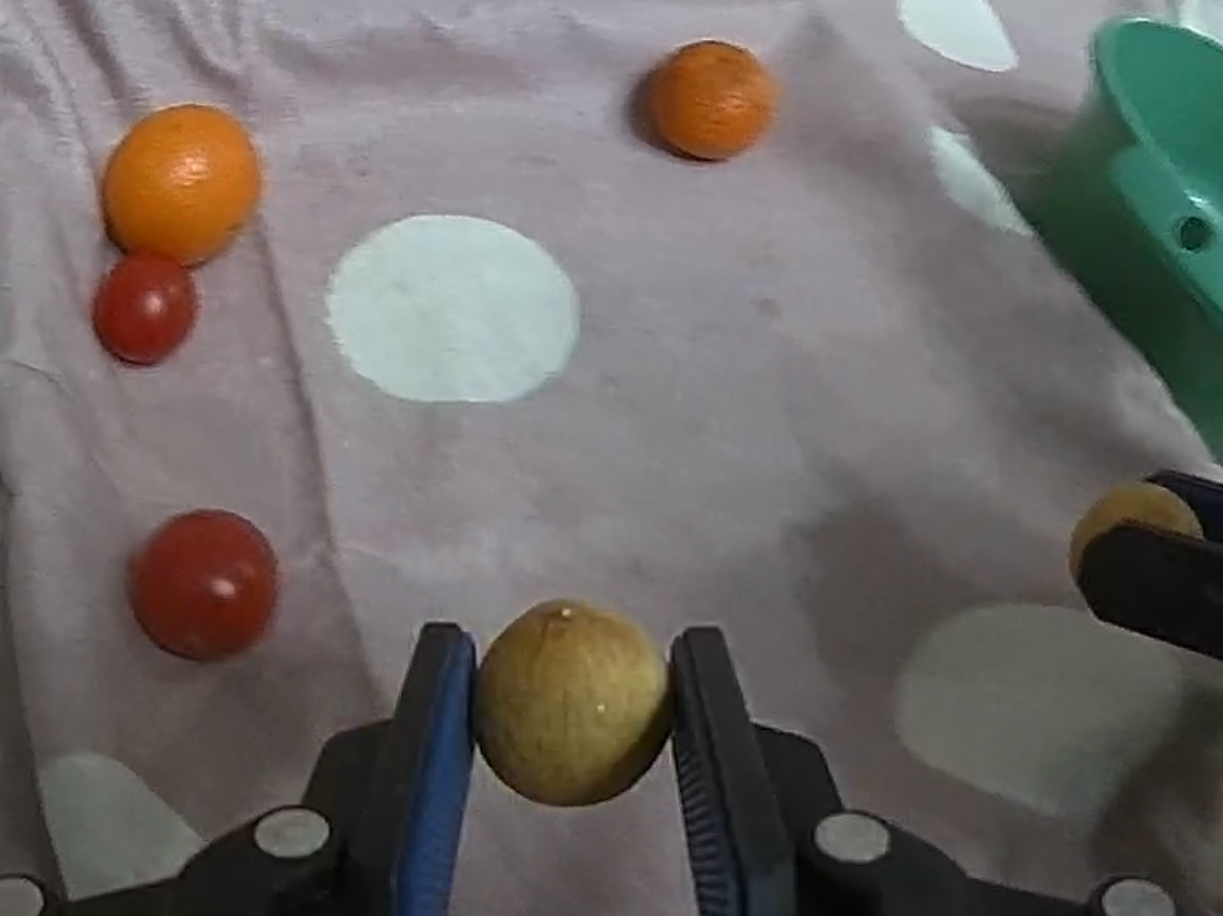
Prompt: Does nudging the yellow fruit at (568, 679) on its left side, as the camera sees it, move it closer or farther, relative to the large orange at (180, 189)?
Response: farther

Prompt: When handing tools across in bottom-to-top image order, which of the large orange at (180, 189) or the yellow fruit at (568, 679) passes over first?
Response: the yellow fruit

Prompt: To touch the large orange at (180, 189), would the camera have to travel farther than the yellow fruit at (568, 679) is from it?
Response: yes

Prompt: Leave the rightmost of the two items and take the other. Which one gets taken, the large orange at (180, 189) or the yellow fruit at (568, 679)?
Response: the large orange

Prompt: Suppose a cable pulls the large orange at (180, 189) and the yellow fruit at (568, 679) toward the lens at the same speed. Does the yellow fruit at (568, 679) arrive first?
Response: yes

